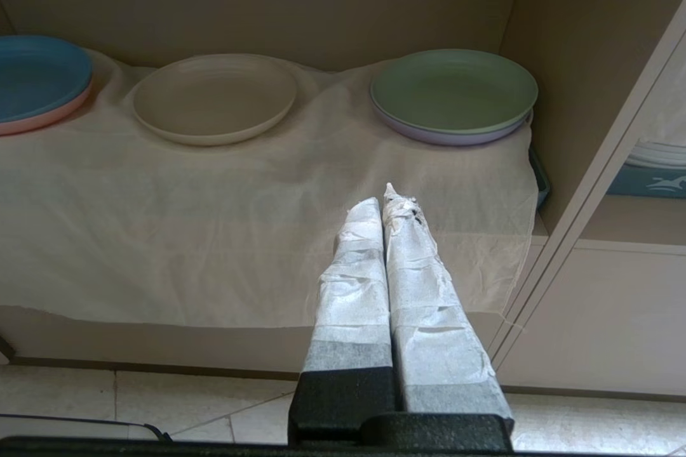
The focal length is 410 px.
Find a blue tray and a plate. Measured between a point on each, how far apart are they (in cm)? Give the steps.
Blue tray: at (677, 167), depth: about 48.7 cm
Plate: at (213, 97), depth: about 51.7 cm
Difference across the image: about 57.6 cm
Depth difference = 51.7 - 48.7 = 3.0 cm
Distance = sqrt(difference across the image^2 + depth difference^2) = sqrt(57.6^2 + 3.0^2) = 57.7 cm
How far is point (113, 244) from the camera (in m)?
0.475
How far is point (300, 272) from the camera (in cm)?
48.5
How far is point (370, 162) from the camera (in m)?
0.443
